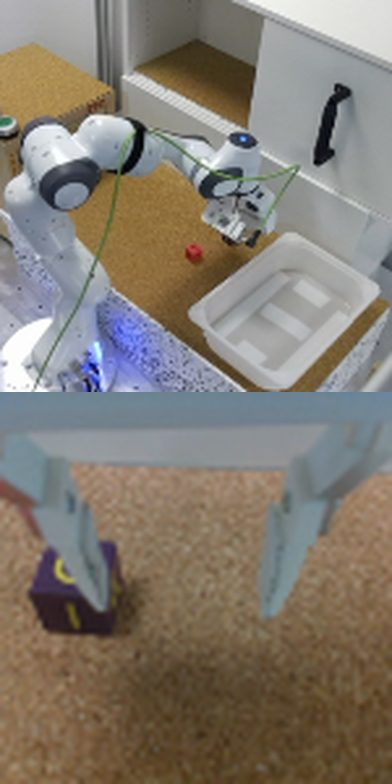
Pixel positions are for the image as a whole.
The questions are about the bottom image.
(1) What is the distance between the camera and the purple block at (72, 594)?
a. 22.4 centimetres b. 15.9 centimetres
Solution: a. 22.4 centimetres
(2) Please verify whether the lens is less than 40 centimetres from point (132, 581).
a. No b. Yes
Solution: b. Yes
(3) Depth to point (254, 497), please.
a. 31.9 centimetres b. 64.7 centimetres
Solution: a. 31.9 centimetres
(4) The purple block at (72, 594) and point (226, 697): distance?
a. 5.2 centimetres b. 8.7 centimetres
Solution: b. 8.7 centimetres
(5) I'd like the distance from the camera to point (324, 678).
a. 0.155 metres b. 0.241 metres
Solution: b. 0.241 metres
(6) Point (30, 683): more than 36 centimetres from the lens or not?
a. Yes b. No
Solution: b. No
